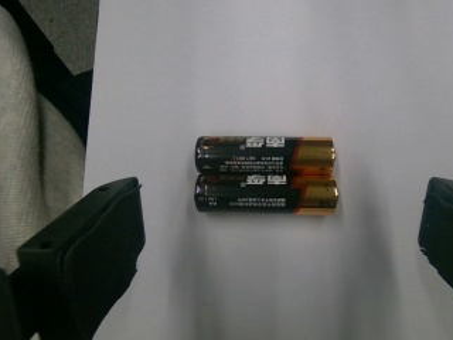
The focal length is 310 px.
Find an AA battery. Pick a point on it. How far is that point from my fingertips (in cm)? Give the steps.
Where the fingertips would meet: at (277, 187), depth ≈ 11.2 cm
AA battery: at (302, 156), depth ≈ 10.8 cm
Forward = object depth - fingertip depth = 10.8 - 11.2 = -0.4 cm
Right of the fingertips ≈ 0.8 cm
Down from the fingertips ≈ -1.1 cm
Total distance = √(forward² + right² + down²) = √((-0.4)² + 0.8² + (-1.1)²) = 1.4 cm
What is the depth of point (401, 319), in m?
0.108
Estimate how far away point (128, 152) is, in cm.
12.6
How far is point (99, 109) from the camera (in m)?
0.131
